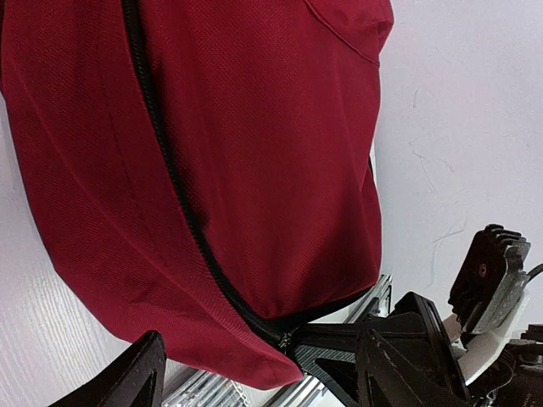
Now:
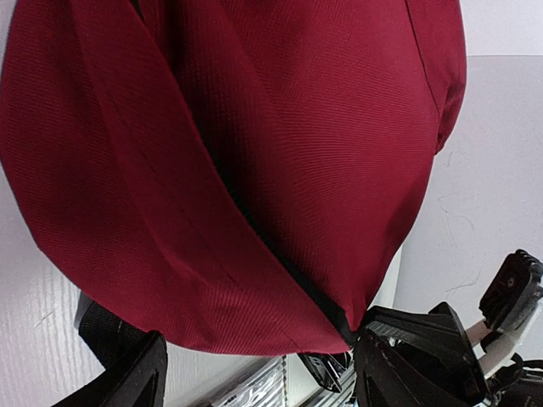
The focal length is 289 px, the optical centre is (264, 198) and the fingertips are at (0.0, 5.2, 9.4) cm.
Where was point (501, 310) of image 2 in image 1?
[473, 309]
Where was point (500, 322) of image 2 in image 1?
[473, 324]
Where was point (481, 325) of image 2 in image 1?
[455, 320]
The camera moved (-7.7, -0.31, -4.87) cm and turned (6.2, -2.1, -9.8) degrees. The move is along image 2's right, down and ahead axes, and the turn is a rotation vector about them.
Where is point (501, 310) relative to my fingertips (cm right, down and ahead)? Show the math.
Match in image 1: (473, 309)
Lens distortion: too large to triangulate
Depth by eye ≈ 13.5 cm
Right of the camera ≈ 15.5 cm
Down from the camera ≈ 7.4 cm
From the fingertips = (right, down, depth) − fingertips = (15.5, 7.4, 13.5) − (0.0, 5.2, 9.4) = (15.5, 2.2, 4.1) cm
Between the fingers? no
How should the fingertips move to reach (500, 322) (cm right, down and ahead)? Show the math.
Match in image 1: (473, 324)
Lens distortion: too large to triangulate
Depth by eye ≈ 13.2 cm
Right of the camera ≈ 15.3 cm
Down from the camera ≈ 8.1 cm
From the fingertips = (right, down, depth) − fingertips = (15.3, 8.1, 13.2) − (0.0, 5.2, 9.4) = (15.3, 2.9, 3.8) cm
Between the fingers? no
